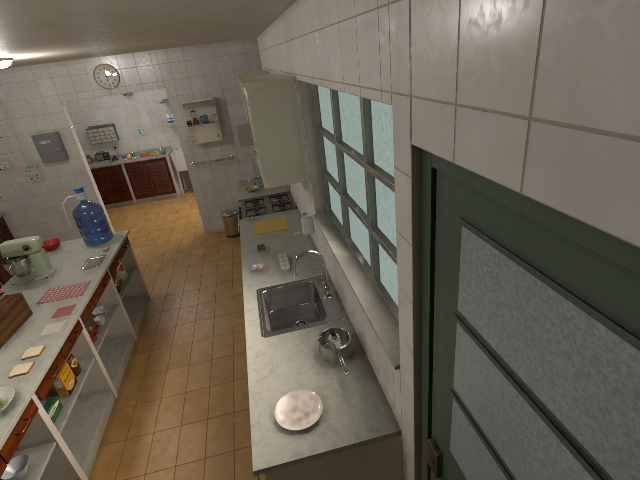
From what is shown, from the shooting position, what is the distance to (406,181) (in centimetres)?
102.2

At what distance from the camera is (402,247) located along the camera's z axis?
1152 mm

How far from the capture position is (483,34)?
601mm

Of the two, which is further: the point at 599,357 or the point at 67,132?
the point at 67,132

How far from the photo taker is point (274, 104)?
256.4cm

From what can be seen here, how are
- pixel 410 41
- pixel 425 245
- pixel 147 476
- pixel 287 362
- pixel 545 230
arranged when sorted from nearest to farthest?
pixel 545 230
pixel 410 41
pixel 425 245
pixel 287 362
pixel 147 476

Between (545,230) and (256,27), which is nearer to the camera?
(545,230)

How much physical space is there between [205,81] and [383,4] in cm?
473.8

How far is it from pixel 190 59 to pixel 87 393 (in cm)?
404.7

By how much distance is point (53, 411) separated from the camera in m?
2.414

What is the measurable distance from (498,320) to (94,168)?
8.792 metres

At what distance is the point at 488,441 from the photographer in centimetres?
94.3

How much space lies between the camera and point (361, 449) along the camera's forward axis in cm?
158.5

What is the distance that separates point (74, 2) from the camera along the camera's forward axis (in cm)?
133.0

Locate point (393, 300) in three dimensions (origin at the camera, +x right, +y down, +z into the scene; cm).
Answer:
(33.5, 27.5, 174.1)

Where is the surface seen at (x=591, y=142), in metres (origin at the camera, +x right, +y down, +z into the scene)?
(0.320, -0.115, 0.450)

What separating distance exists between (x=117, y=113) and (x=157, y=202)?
6.153 ft

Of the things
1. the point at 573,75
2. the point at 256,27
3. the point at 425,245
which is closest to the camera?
the point at 573,75

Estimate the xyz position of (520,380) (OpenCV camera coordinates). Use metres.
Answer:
(0.393, 0.275, 0.749)

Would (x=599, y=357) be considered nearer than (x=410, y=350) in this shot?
Yes

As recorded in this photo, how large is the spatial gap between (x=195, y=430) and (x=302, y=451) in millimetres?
1570

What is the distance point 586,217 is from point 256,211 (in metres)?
3.729

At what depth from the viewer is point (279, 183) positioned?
2.797 m
